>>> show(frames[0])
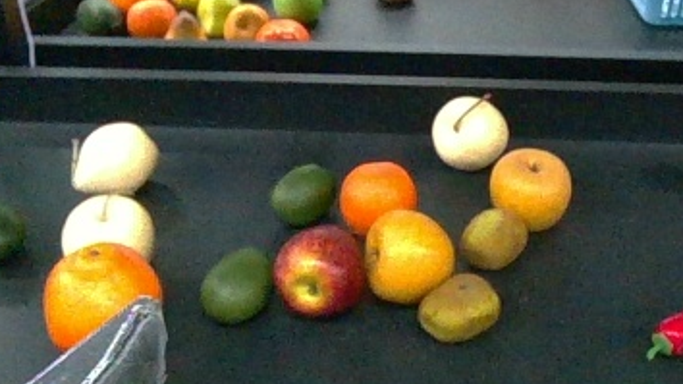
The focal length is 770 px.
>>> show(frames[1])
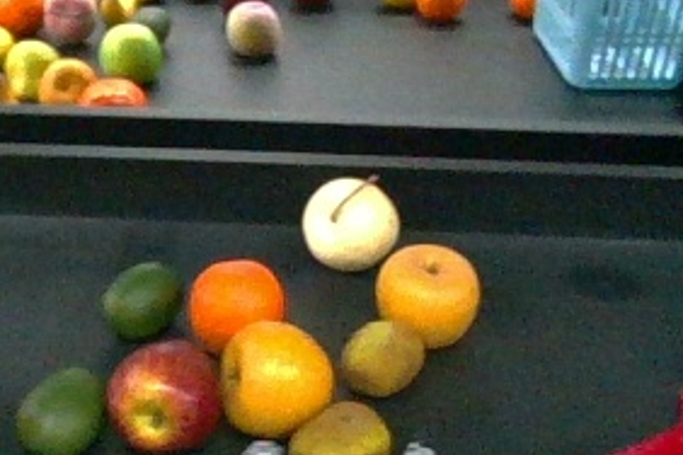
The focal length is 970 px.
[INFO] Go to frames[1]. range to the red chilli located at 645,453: 66.1 cm
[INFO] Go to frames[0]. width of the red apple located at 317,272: 7.9 cm
